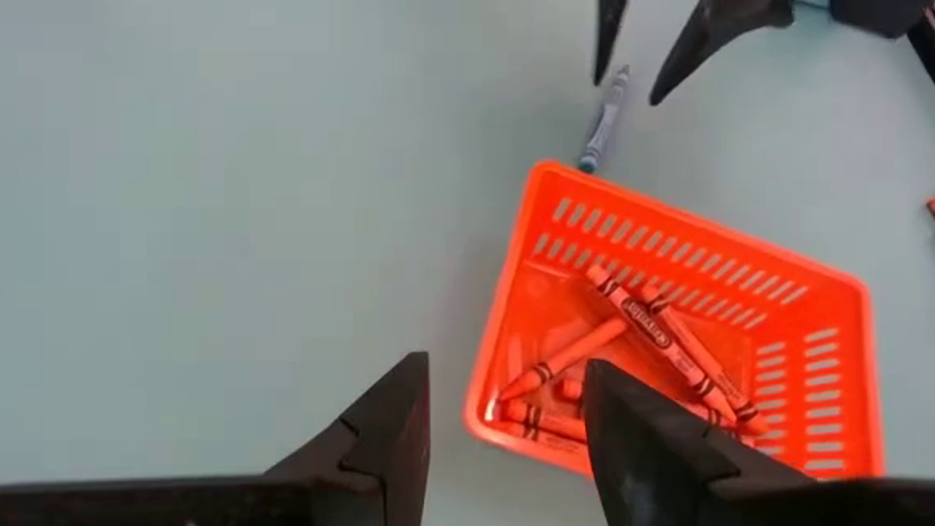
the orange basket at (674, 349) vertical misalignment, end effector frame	0.049 m down
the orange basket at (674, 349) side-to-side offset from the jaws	0.083 m right
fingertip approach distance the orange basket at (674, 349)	0.111 m
